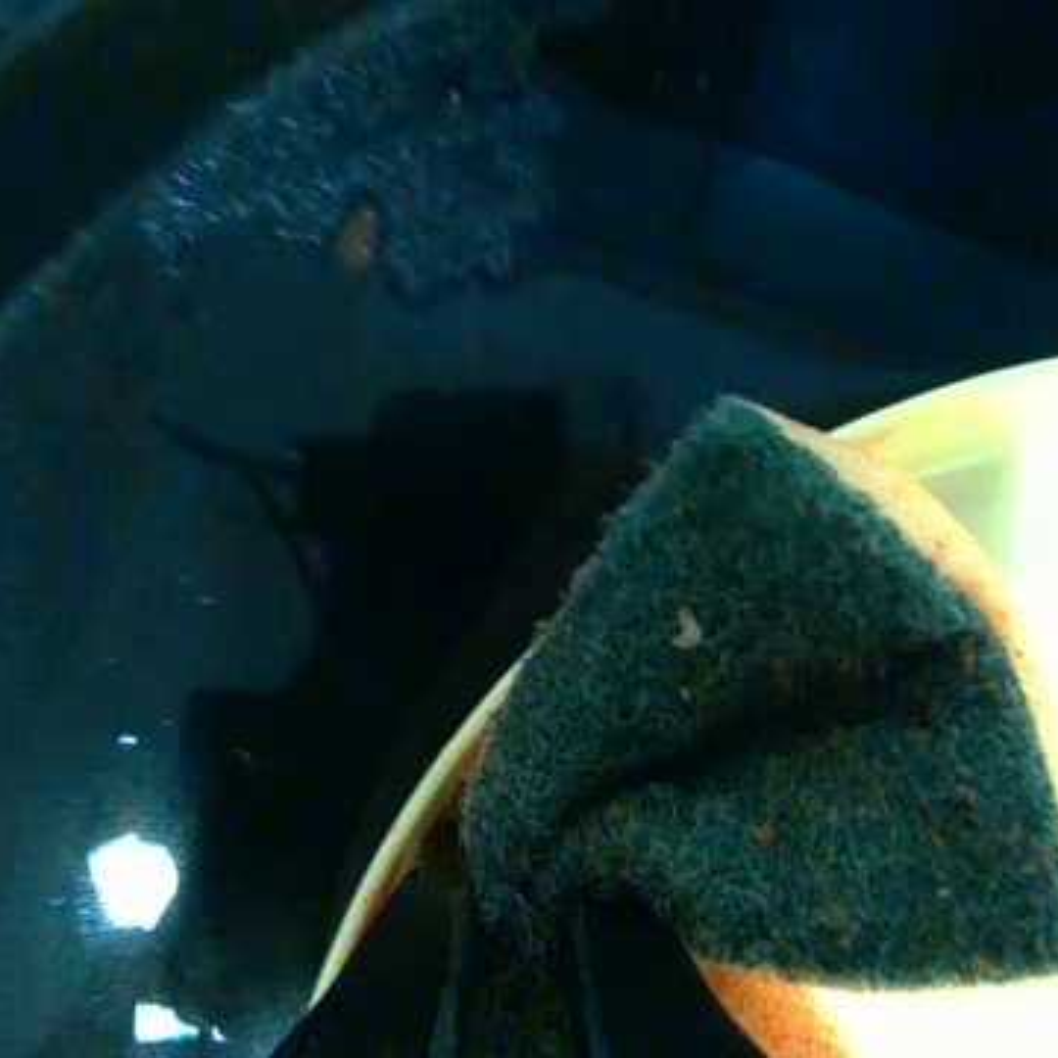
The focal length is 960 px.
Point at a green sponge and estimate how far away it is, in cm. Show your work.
Location: (765, 759)
Edges: (487, 752), (1012, 666)
Apparent span = √((1012 - 487)² + (752 - 666)²) = 532 px
True span ≈ 4.6 cm
Depth = focal length × true span / apparent span = 960 × 4.6 / 532 = 8.3 cm
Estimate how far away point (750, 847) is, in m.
0.08
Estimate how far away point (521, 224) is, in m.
0.10
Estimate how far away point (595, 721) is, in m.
0.08
